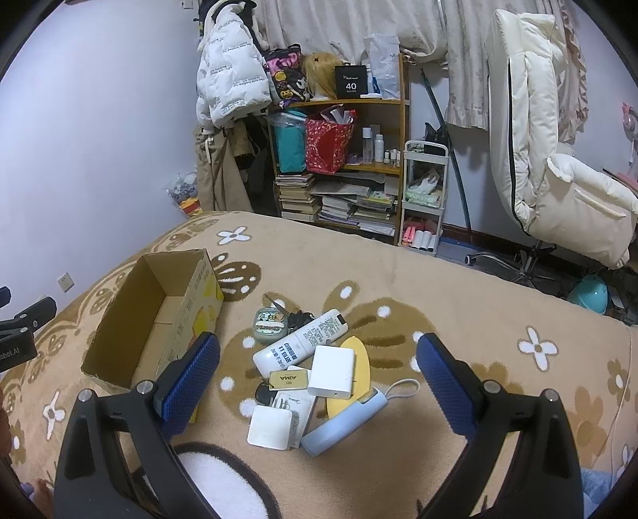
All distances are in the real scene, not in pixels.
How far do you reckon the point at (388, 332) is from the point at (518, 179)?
56 centimeters

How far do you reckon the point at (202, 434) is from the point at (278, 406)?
11 centimeters

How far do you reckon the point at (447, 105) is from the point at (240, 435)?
131 centimeters

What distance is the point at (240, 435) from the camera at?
23 centimeters

